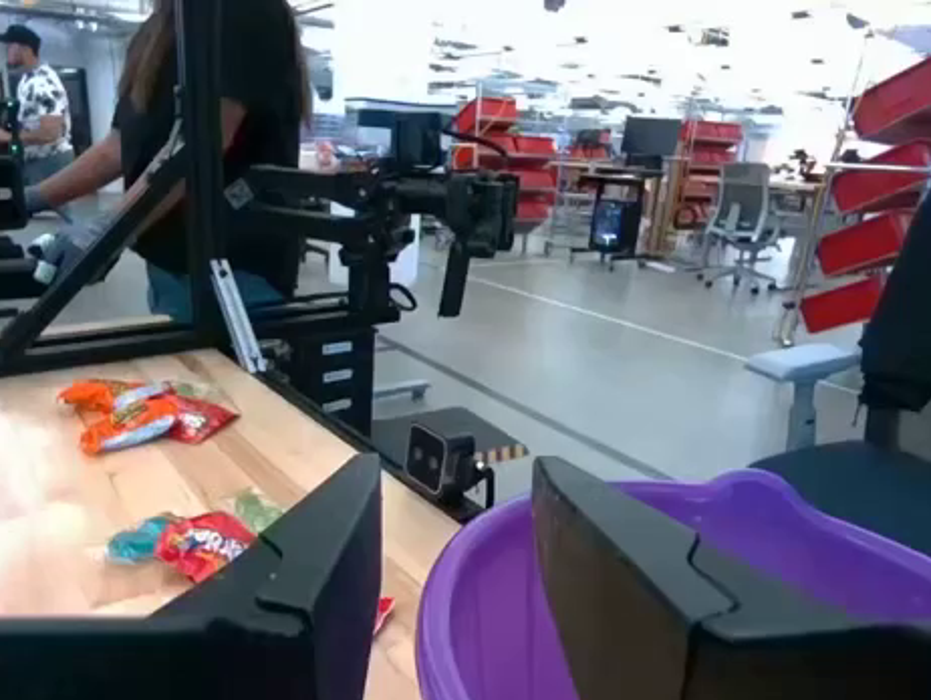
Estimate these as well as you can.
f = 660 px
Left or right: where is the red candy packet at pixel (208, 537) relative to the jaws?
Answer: For the red candy packet at pixel (208, 537), it's left.
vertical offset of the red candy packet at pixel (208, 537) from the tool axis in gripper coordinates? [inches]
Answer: The up/down move of the end effector in its own frame that lines it up with the red candy packet at pixel (208, 537) is 6.9 inches down.
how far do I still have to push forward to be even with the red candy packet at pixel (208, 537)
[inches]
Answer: Approximately 9.4 inches.
